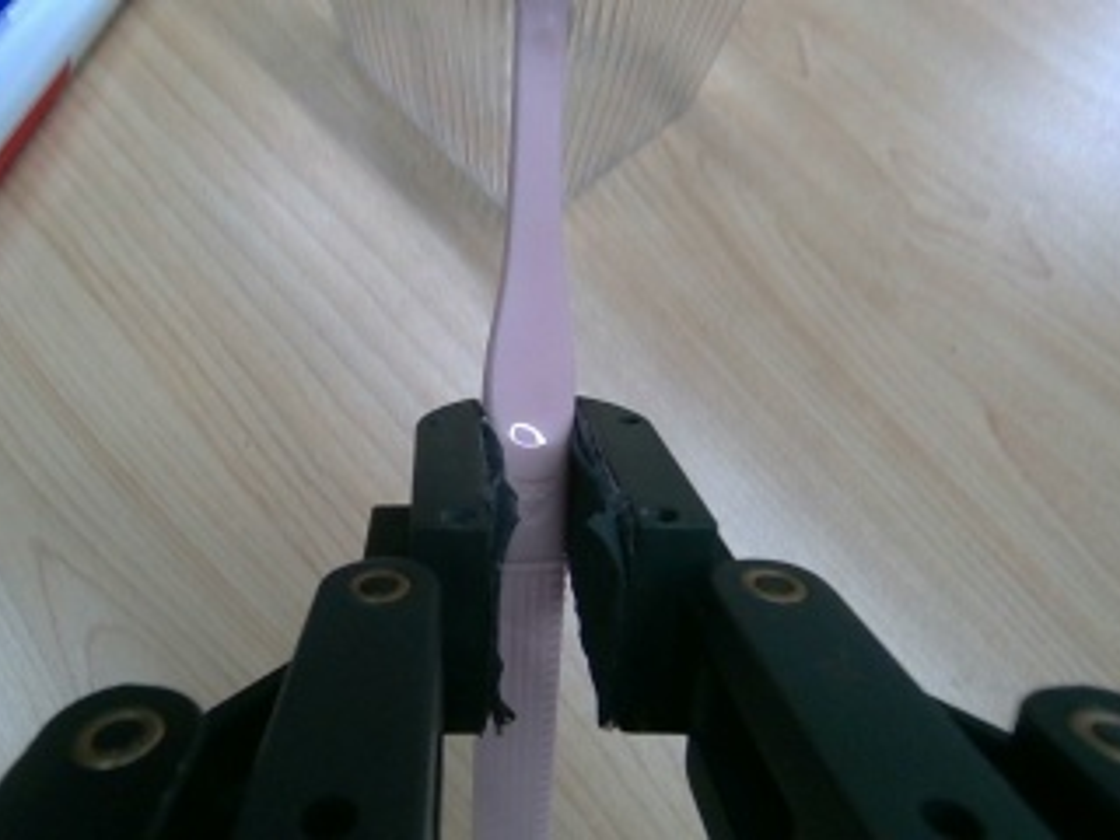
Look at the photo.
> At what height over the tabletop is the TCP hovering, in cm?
10.6
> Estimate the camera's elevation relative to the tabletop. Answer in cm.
21.6
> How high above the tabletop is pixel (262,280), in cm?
0.0
